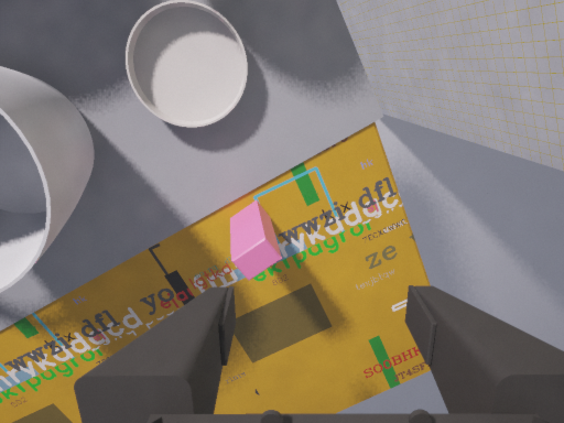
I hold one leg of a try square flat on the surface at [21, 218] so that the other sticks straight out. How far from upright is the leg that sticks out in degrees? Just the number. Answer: 79
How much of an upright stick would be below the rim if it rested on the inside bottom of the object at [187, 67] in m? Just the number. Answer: 0.010
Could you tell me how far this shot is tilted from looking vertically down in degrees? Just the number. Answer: 23
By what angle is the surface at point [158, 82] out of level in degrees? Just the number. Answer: 0
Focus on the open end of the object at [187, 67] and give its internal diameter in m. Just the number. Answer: 0.059
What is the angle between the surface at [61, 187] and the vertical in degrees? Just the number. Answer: 3
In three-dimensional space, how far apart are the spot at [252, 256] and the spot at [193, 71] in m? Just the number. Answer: 0.105
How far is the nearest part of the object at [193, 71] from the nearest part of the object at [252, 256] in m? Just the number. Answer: 0.055
